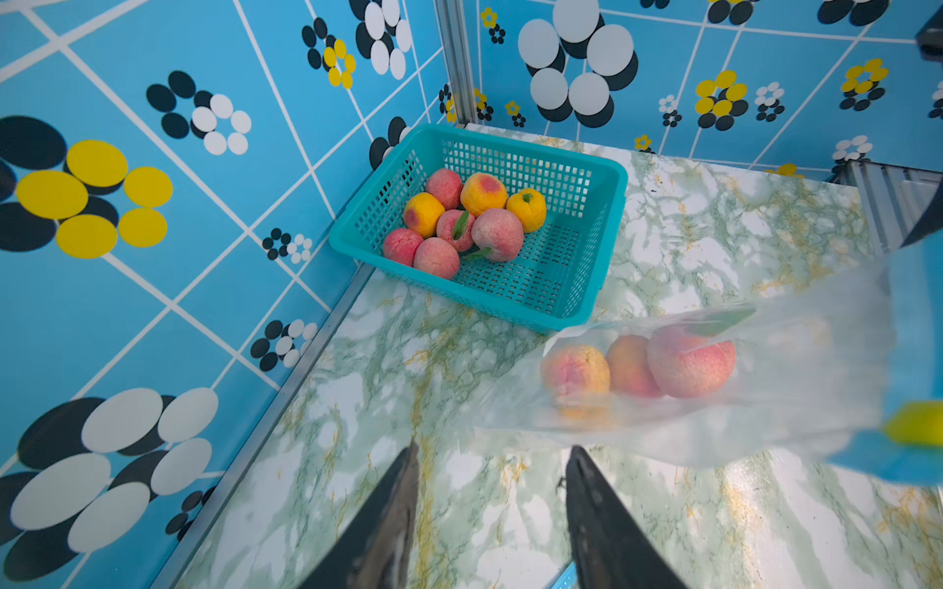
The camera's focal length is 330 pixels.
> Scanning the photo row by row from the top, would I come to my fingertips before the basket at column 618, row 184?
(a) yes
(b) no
(b) no
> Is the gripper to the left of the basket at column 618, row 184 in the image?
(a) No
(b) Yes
(b) Yes
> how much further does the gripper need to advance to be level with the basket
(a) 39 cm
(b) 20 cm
(a) 39 cm
